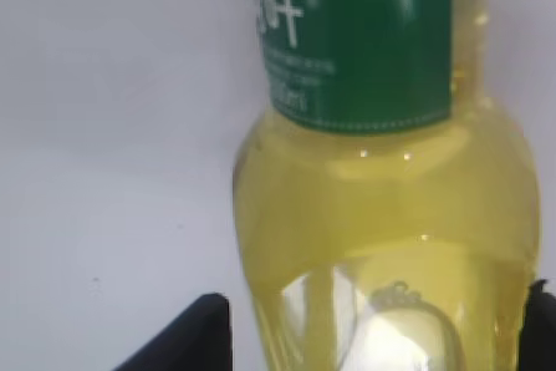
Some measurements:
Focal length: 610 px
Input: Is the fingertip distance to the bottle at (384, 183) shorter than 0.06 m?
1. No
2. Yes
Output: 2. Yes
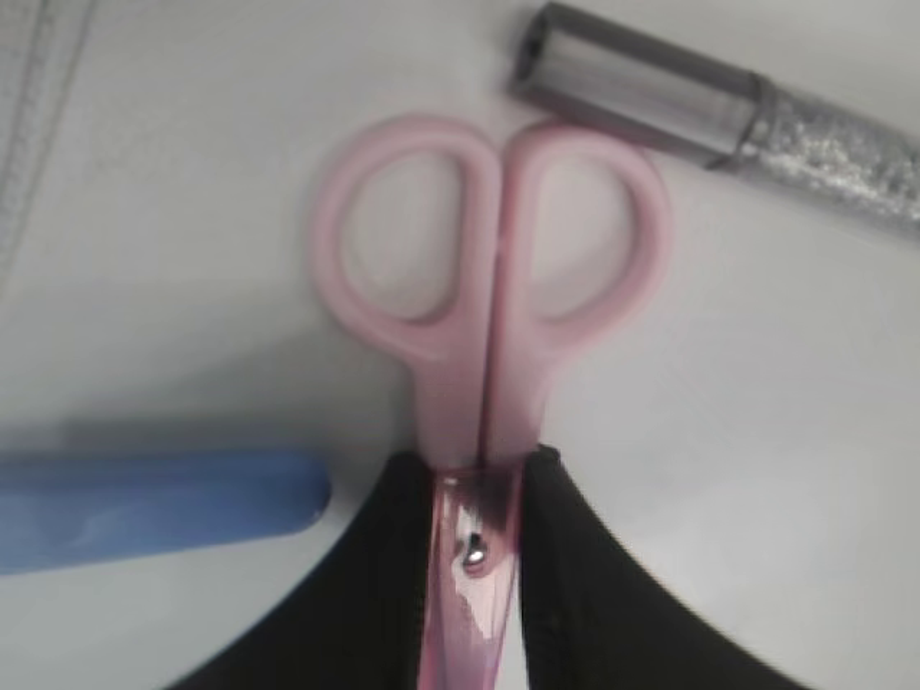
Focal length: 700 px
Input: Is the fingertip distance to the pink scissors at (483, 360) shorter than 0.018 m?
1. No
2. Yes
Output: 1. No
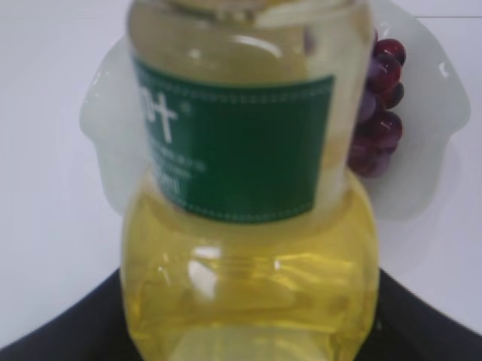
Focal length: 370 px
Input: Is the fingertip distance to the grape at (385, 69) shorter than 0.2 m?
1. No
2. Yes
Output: 2. Yes
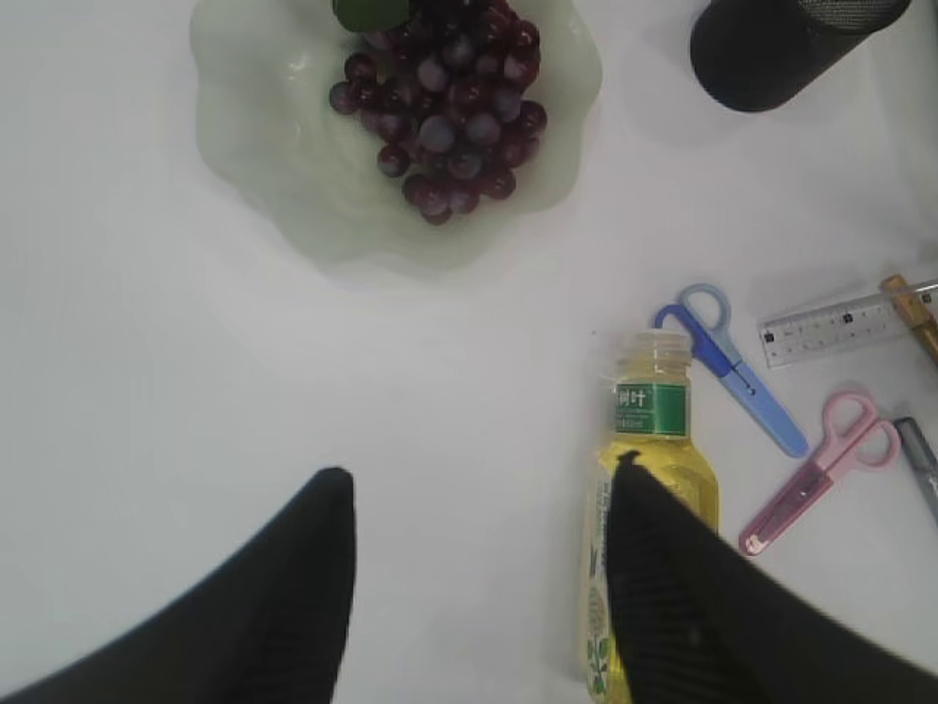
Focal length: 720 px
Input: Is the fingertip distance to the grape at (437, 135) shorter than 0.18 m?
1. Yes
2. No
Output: 2. No
